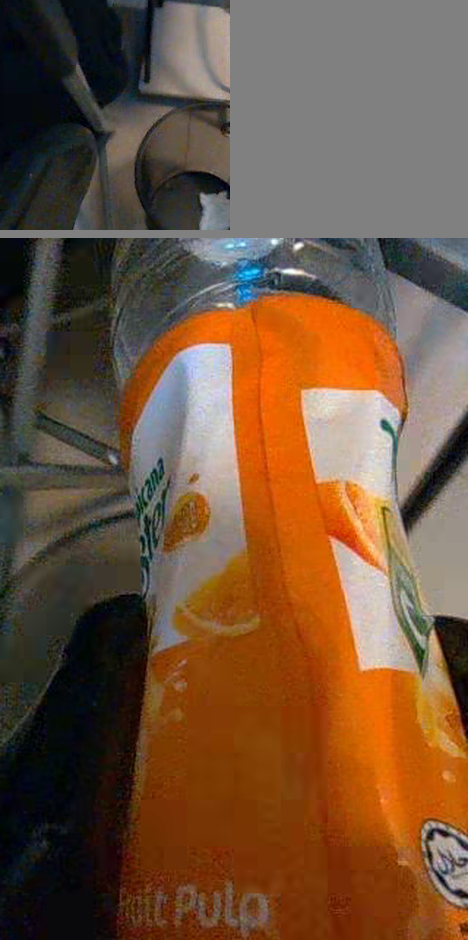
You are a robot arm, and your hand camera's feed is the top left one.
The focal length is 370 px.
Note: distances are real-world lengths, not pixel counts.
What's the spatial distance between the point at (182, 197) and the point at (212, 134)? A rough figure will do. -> 14 centimetres.
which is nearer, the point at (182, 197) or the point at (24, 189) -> The point at (24, 189).
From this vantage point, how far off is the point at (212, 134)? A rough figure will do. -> 71 centimetres.
